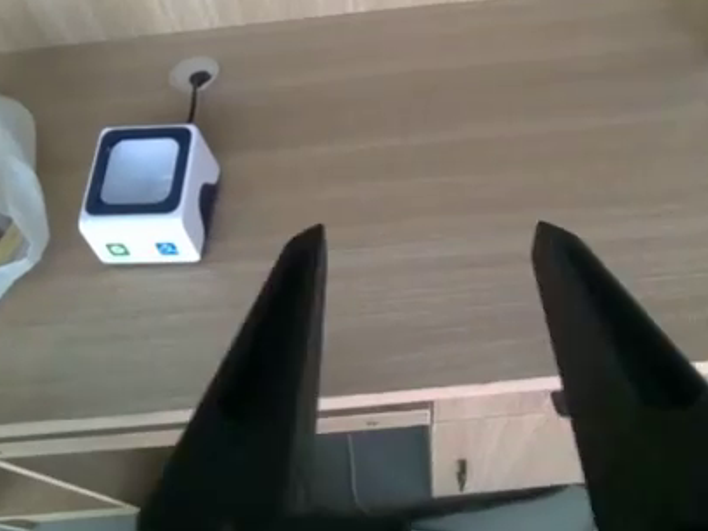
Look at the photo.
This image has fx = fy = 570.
Is point column 471, row 247 less than 0.2 metres away from where the picture was taken?
Answer: No
Can you tell me which is farther away, point column 47, row 295 or point column 554, row 517?
Answer: point column 554, row 517
Tell me how far it is between point column 554, row 517 and point column 594, row 127. Give it in metres. Just the number.
Answer: 0.776
Estimate depth: point column 594, row 127. Give it in metres. Just the number.
Answer: 0.565
I'd like to know how much farther point column 365, row 68 is than point column 144, row 283 from where the camera is. Give it in metres. Just the number.
Answer: 0.123
